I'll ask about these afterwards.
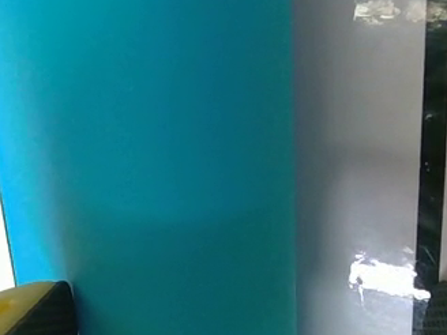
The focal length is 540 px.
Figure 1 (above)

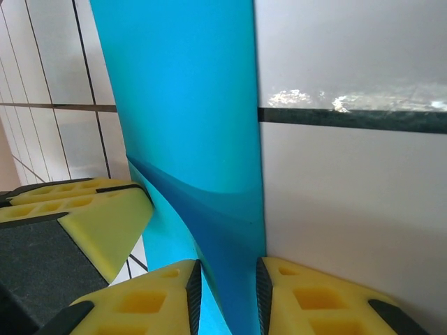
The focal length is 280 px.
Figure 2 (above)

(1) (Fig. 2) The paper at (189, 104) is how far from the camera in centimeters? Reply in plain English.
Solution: From where the picture was taken, the paper at (189, 104) is about 10 cm away.
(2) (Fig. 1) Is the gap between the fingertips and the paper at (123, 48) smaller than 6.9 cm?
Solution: yes
